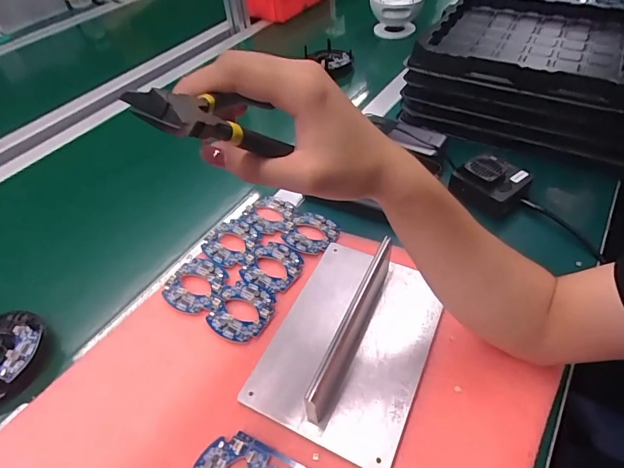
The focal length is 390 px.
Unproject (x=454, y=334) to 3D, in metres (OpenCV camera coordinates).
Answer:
(0.139, 0.098, 0.383)

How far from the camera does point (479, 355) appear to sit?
1.209 ft

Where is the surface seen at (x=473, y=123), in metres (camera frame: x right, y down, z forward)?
(0.238, -0.164, 0.578)

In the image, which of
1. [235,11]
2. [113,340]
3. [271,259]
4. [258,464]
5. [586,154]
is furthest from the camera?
[235,11]

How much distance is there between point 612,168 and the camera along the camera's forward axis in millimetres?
514

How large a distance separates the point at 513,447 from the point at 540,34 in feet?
1.98

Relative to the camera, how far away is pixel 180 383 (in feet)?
1.20

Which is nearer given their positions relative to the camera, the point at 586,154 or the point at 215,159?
the point at 215,159

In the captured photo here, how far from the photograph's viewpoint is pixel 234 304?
16.48 inches

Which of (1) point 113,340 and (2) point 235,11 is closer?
(1) point 113,340

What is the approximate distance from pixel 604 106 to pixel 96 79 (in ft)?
3.98

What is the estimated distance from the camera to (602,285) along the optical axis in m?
0.30

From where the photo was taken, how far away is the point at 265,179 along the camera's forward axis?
0.22 meters

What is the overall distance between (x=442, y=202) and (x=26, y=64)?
4.189 feet

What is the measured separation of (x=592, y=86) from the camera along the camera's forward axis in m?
0.48

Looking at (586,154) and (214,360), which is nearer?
(214,360)

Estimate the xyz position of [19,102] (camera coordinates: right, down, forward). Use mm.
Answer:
(-863, -389, 1157)

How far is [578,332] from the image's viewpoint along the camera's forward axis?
29.9 centimetres

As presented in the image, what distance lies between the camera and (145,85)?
79.9 centimetres

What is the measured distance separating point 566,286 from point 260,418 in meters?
0.28

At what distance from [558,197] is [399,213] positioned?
1.217 ft

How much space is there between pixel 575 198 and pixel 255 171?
475 mm

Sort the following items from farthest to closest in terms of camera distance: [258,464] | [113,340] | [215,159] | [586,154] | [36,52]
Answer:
[36,52], [586,154], [113,340], [258,464], [215,159]
